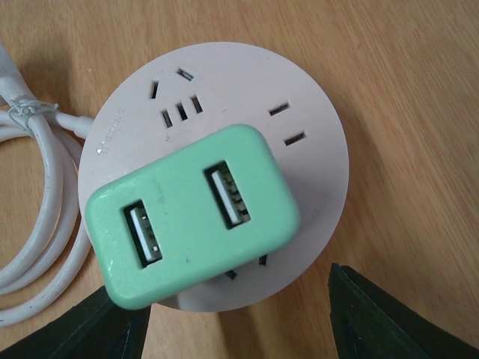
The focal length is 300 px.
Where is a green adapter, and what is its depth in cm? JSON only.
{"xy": [210, 207], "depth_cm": 5.4}
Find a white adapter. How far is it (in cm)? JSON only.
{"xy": [200, 89], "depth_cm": 11.2}
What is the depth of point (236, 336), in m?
0.117
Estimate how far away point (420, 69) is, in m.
0.129
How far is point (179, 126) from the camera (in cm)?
11.0
